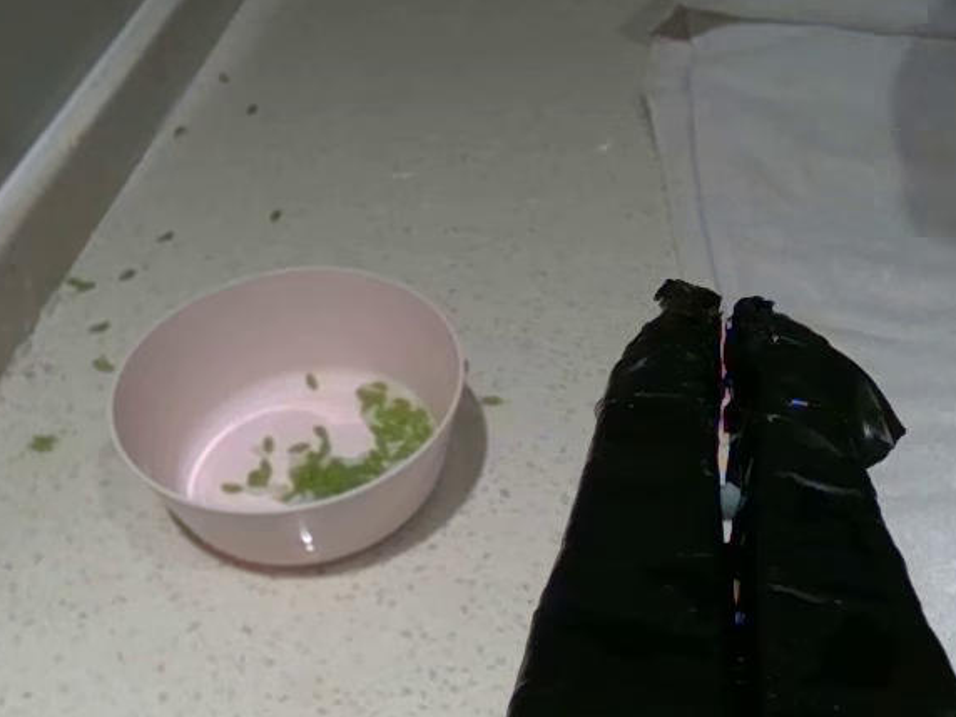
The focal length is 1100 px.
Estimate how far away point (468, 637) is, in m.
0.359
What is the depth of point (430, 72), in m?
0.604
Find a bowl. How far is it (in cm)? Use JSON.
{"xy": [261, 380], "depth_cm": 42.2}
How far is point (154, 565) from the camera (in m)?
0.375
